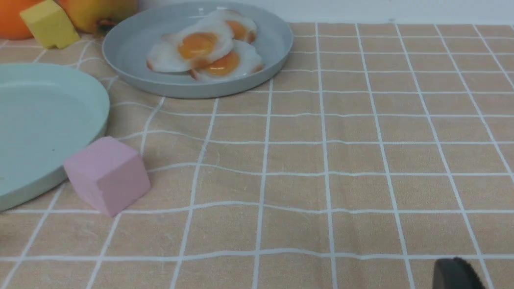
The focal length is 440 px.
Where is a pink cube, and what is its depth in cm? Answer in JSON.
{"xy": [107, 176], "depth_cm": 30.2}
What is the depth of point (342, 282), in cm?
28.7
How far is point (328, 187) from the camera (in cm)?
35.2
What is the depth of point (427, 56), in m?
0.525
